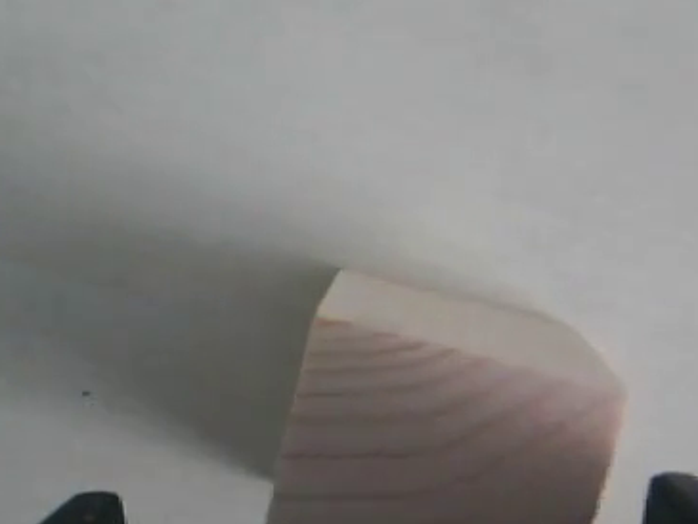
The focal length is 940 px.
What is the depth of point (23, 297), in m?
0.154
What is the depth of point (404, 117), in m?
0.147
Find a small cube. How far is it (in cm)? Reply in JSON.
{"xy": [456, 423], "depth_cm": 11.1}
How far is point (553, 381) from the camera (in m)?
0.110
